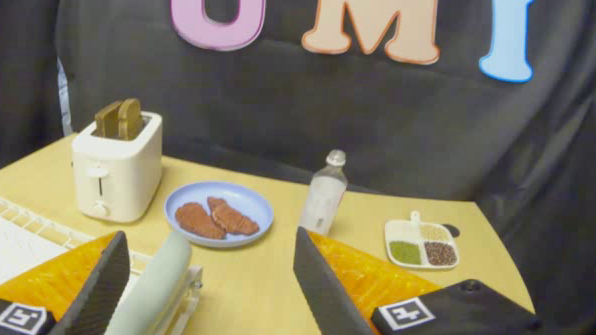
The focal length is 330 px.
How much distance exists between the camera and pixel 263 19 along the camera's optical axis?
72.2 centimetres

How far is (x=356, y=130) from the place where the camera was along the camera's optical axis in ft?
2.719

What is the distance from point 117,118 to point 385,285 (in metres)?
0.584

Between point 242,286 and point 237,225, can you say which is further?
point 237,225

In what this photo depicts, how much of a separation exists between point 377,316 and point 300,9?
2.562 feet

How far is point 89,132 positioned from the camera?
491 millimetres

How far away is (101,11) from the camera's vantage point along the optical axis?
0.718 metres

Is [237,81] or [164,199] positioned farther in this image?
[237,81]

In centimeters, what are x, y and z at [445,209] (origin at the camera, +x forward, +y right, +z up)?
(77.0, 37.7, -13.5)

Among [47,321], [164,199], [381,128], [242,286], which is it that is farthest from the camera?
[381,128]

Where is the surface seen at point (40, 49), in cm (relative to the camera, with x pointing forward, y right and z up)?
(71.0, -77.8, 39.1)

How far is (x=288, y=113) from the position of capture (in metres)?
0.832

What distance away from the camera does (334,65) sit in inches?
29.98

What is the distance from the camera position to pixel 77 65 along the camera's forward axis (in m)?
0.802

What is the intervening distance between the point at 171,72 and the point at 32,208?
0.553 metres

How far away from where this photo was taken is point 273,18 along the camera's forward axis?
0.719 metres

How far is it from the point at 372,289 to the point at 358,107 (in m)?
0.740

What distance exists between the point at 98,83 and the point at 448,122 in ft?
3.336

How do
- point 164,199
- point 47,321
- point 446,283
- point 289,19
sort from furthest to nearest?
point 289,19 → point 164,199 → point 446,283 → point 47,321

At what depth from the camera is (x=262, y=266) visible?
0.507 meters

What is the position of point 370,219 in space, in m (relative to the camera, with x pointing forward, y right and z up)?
(0.679, 0.156, -0.128)

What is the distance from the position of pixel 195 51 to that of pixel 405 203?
2.276ft
